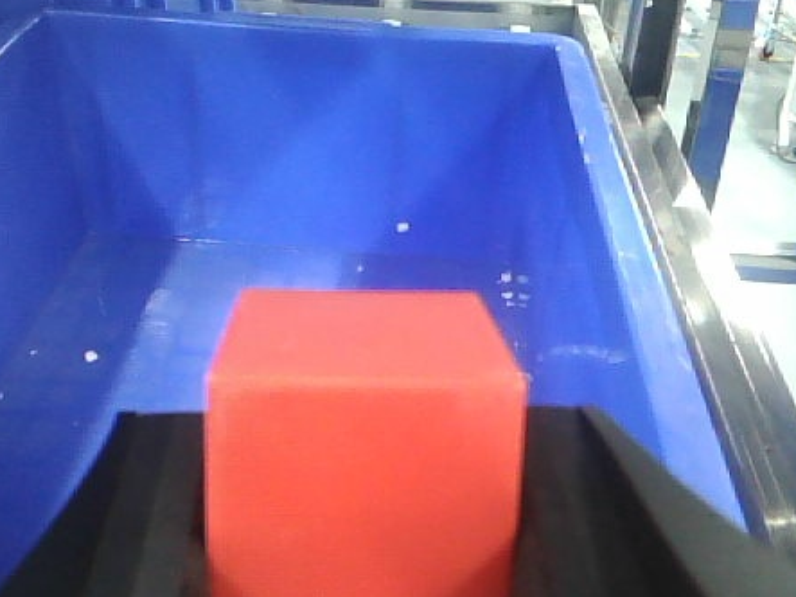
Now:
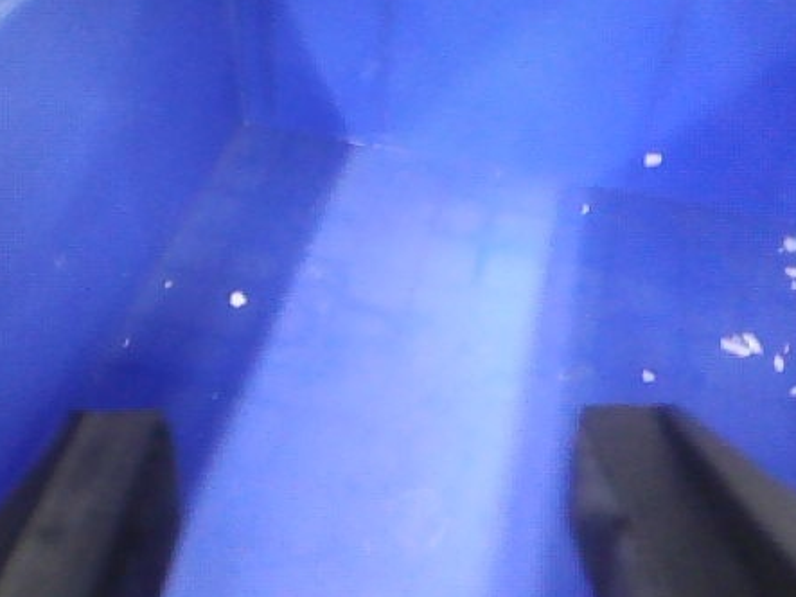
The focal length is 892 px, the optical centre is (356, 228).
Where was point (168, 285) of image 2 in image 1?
[33, 352]
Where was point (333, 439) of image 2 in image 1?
hidden
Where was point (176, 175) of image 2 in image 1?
[36, 269]
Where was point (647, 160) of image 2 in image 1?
[399, 228]
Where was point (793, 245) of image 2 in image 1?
[507, 278]
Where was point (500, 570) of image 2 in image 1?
hidden
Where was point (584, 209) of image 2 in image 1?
[359, 268]
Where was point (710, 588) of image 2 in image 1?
on the gripper
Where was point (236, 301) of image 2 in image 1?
[89, 357]
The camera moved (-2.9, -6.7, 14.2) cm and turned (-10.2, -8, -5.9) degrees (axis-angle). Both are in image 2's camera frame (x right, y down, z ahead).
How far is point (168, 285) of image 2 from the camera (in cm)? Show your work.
In image 1: (33, 352)
Lens distortion: small
Corrected for the turn = (33, 352) rotated by (10.2, 8, 5.9) degrees = (167, 165)
Shift in y = 165 - 285 = -120 px
Pixels from centre = 165 - 228 = -63 px
Depth = (focal length * move down - pixels from centre * move ahead) / shift = (892 * (-6.7) - (-63) * 14.2) / (-120) = (-5976.4 - (-894.6)) / (-120) = -5081.8 / (-120) = 42.3 cm
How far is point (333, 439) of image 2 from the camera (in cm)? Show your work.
In image 1: hidden, so can't triangulate
Estimated depth ≈ 37.0 cm
